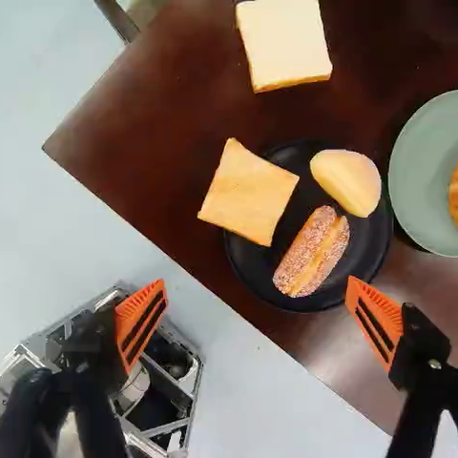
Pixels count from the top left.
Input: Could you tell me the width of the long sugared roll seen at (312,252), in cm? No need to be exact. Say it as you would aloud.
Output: six centimetres
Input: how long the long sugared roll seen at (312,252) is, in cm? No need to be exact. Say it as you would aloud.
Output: thirteen centimetres
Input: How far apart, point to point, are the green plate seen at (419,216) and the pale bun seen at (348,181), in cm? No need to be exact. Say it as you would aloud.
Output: fifteen centimetres
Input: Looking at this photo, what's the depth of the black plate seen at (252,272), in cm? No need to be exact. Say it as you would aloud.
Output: thirty-four centimetres
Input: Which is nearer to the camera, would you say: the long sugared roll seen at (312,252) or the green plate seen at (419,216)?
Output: the long sugared roll
